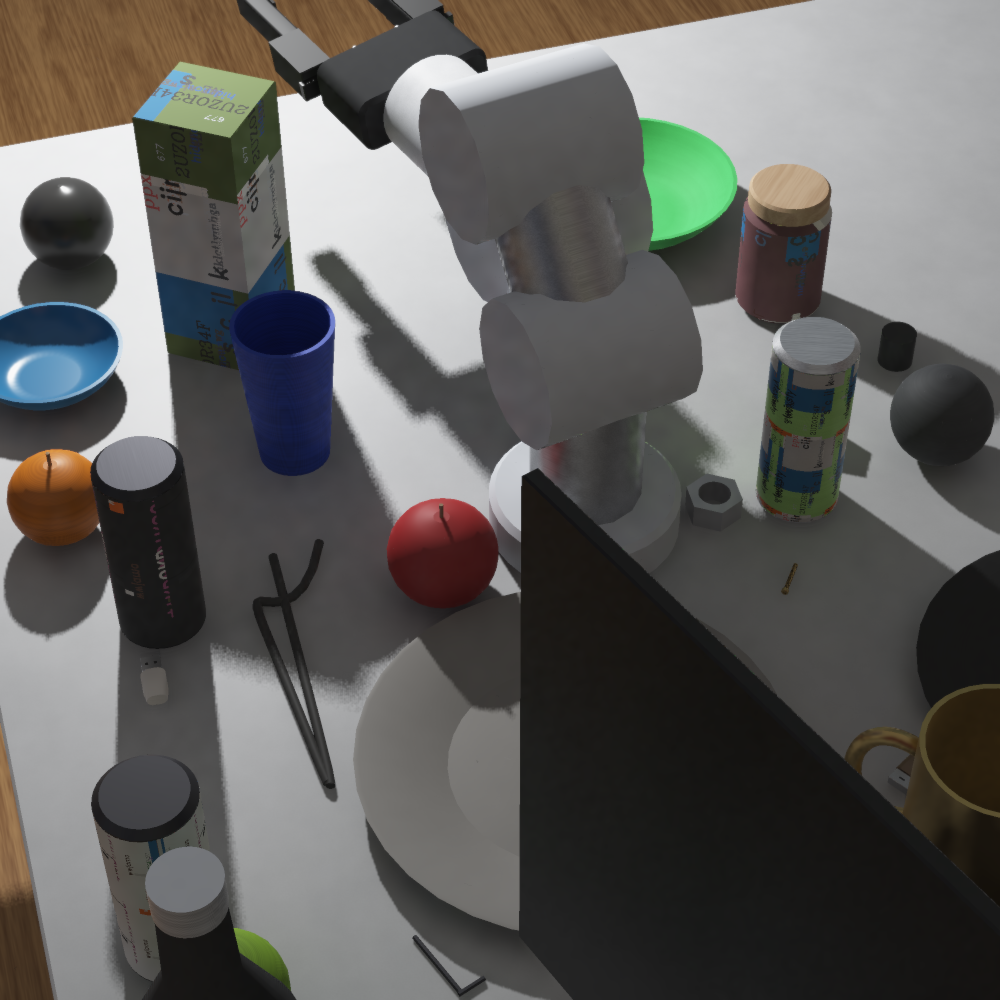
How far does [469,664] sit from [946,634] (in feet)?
0.942

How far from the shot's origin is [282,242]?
4.724 feet

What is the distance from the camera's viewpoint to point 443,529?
1262 mm

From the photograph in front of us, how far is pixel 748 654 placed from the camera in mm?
1273

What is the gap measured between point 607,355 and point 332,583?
0.794 feet

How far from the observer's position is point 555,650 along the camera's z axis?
86.1 centimetres

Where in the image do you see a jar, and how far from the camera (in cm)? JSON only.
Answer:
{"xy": [784, 243], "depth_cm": 143.5}

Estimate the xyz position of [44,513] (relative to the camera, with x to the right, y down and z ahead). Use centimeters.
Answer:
(-28.1, 0.8, 130.2)

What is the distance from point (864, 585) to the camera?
131.3cm

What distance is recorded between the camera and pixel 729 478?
4.452ft

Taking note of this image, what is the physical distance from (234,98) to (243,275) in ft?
0.386

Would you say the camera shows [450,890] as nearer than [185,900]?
No

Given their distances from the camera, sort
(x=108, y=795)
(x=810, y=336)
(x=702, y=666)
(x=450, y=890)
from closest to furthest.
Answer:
1. (x=702, y=666)
2. (x=108, y=795)
3. (x=450, y=890)
4. (x=810, y=336)

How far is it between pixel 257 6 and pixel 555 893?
76.0 cm

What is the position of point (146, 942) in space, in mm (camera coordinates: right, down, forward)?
(-181, 227, 1081)

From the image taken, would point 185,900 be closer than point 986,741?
Yes

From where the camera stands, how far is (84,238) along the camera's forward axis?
149.9 centimetres

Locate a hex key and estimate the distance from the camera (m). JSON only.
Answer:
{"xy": [445, 972], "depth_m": 1.113}

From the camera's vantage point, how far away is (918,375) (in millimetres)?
1362
